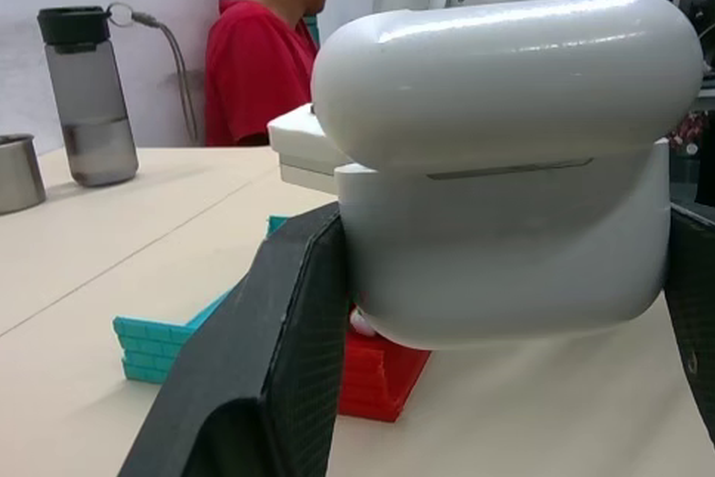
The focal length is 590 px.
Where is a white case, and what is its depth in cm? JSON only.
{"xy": [501, 160], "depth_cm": 8.0}
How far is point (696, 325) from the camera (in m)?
0.083
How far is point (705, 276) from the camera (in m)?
0.080
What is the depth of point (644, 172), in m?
0.086
